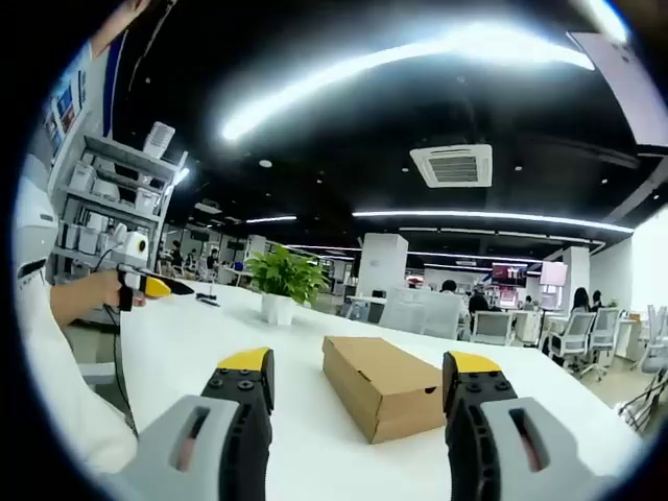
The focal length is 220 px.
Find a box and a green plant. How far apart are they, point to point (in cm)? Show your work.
Box: at (390, 390), depth ≈ 24.3 cm
Green plant: at (282, 273), depth ≈ 85.1 cm
Difference in the image plane ≈ 34.1 cm
Depth difference = 85.1 - 24.3 = 60.8 cm
Distance = √(difference in the image plane² + depth difference²) = √(34.1² + 60.8²) = 69.7 cm
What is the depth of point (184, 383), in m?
0.25
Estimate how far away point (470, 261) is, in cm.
506.4
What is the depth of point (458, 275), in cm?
515.3
